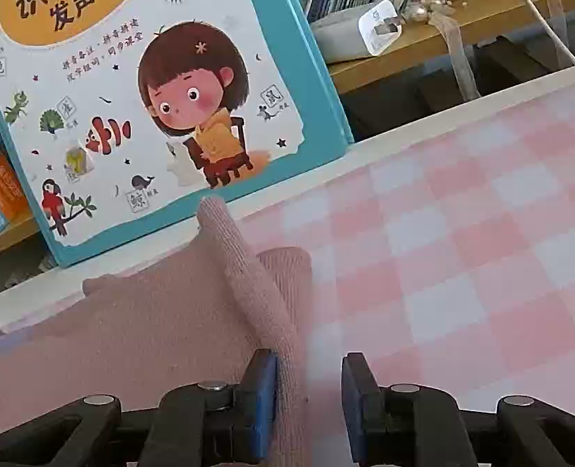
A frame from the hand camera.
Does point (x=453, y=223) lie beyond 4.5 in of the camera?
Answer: yes
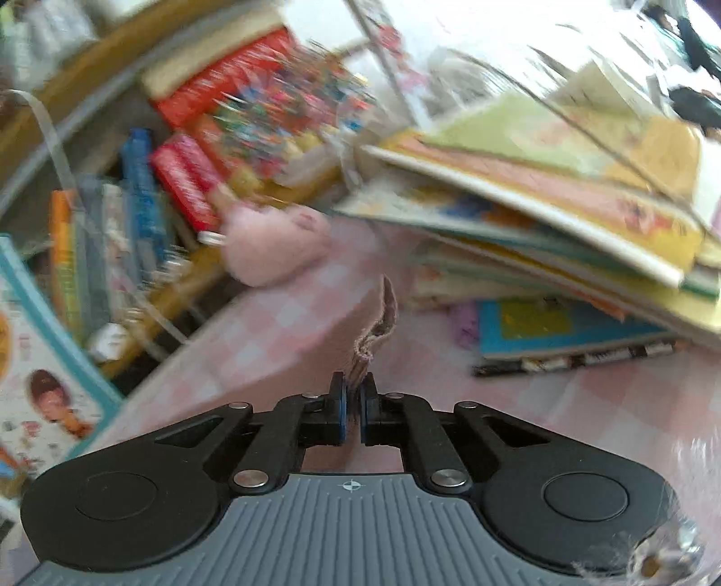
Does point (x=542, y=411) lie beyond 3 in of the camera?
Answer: yes
